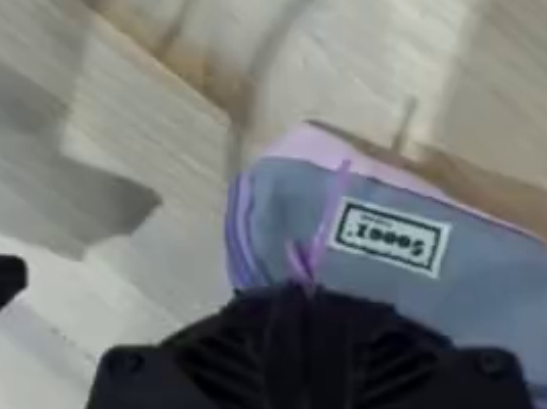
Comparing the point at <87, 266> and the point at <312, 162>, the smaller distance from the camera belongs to the point at <312, 162>.
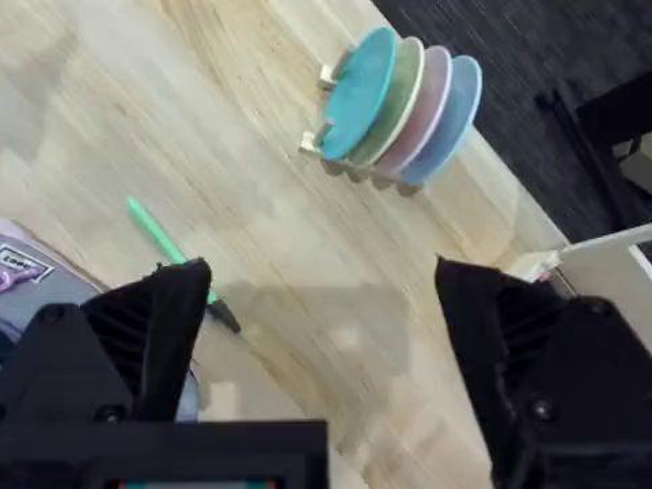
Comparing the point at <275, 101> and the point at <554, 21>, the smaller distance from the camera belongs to the point at <275, 101>.
